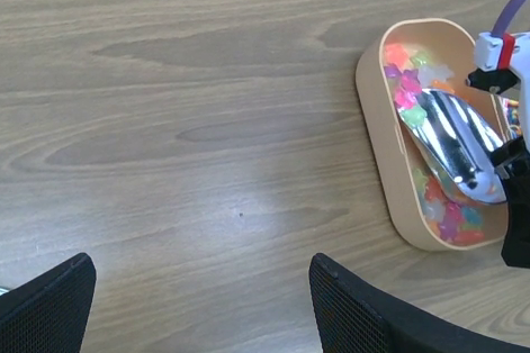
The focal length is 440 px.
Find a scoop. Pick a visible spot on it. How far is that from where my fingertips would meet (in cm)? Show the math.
Where the fingertips would meet: pixel (199, 264), depth ≈ 14.9 cm
Scoop: pixel (456, 142), depth ≈ 34.5 cm
Ahead = object depth - fingertip depth = 34.5 - 14.9 = 19.6 cm
Right of the fingertips ≈ 19.4 cm
Down from the fingertips ≈ -7.1 cm
Distance = √(ahead² + right² + down²) = √(19.6² + 19.4² + (-7.1)²) = 28.5 cm
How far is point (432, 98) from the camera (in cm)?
35.5
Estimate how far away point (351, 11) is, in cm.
39.3
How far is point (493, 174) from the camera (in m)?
0.341
